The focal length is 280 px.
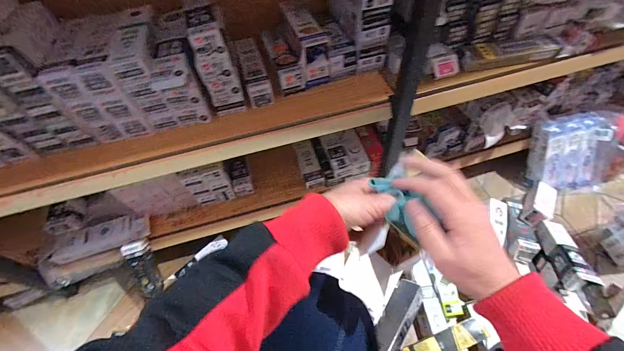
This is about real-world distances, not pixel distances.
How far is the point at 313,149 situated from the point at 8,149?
59.3cm

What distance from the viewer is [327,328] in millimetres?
318

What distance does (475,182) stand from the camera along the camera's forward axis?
0.853 m

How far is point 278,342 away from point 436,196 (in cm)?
23.1

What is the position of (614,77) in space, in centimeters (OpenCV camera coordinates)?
(88.3, -28.6, 83.0)

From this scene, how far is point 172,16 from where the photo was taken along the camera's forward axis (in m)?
0.527

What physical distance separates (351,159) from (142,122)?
17.53 inches

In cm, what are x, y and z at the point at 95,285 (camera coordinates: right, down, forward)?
(-60.1, 30.4, 79.1)

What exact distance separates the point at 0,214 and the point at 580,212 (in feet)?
4.258

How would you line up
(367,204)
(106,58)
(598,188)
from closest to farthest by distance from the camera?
1. (367,204)
2. (106,58)
3. (598,188)

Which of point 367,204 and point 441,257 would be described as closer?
point 441,257

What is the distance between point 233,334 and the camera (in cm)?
23.2

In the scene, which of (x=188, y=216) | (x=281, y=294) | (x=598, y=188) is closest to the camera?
(x=281, y=294)

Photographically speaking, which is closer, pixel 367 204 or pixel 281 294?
pixel 281 294

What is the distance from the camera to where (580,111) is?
0.806 m

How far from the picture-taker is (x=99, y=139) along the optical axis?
0.511 metres

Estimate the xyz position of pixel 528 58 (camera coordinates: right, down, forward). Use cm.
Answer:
(43.0, -23.3, 56.5)

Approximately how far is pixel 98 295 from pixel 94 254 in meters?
0.206

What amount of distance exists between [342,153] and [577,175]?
68.8cm

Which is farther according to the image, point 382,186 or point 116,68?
point 116,68

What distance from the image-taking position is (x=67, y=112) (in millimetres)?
453

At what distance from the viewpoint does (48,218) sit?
2.027ft

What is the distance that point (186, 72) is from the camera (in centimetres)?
45.5
